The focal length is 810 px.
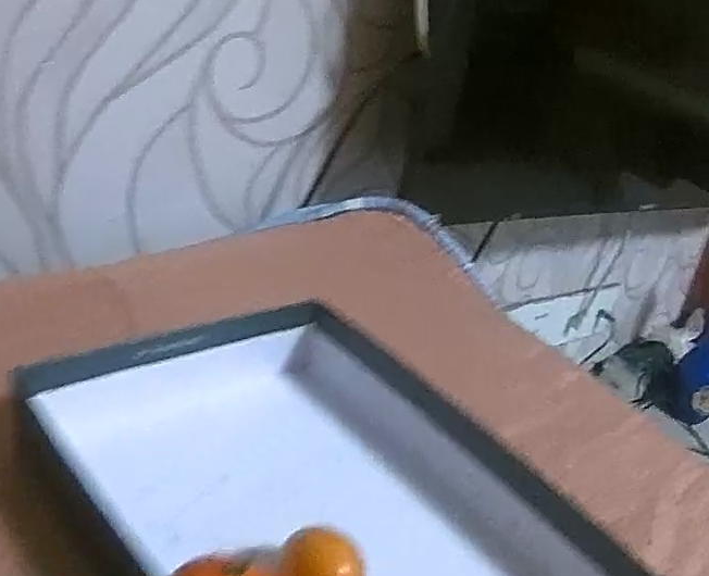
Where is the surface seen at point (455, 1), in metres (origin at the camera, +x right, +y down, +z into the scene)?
(0.090, -0.234, 0.637)

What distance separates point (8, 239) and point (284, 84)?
261 millimetres

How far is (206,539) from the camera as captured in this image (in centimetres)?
31.1

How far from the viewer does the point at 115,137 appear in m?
0.592

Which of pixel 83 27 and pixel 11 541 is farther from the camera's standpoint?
pixel 83 27

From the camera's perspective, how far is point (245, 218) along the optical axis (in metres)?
0.710

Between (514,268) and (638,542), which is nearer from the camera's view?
(638,542)

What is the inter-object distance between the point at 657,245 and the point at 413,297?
86.1cm

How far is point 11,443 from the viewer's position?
336 millimetres

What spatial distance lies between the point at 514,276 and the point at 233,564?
82.8 centimetres

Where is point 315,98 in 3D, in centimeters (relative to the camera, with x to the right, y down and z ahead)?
(-2.9, -16.6, 70.1)

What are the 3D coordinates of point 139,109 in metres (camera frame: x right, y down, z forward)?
(-0.158, -0.140, 0.596)

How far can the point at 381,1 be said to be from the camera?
2.290 feet

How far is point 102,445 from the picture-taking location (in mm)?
346

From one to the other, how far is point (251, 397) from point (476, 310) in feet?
0.748

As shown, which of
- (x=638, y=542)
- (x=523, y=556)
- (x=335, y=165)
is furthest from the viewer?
(x=335, y=165)

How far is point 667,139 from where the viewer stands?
3.210ft

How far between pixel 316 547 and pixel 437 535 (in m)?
0.085

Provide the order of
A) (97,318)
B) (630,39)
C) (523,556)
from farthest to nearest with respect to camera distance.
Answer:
(630,39) > (97,318) > (523,556)

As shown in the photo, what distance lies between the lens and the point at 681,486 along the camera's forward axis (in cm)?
43.8

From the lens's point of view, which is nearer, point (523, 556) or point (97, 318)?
point (523, 556)

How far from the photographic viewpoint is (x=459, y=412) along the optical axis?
1.208 ft

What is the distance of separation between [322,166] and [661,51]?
467 mm
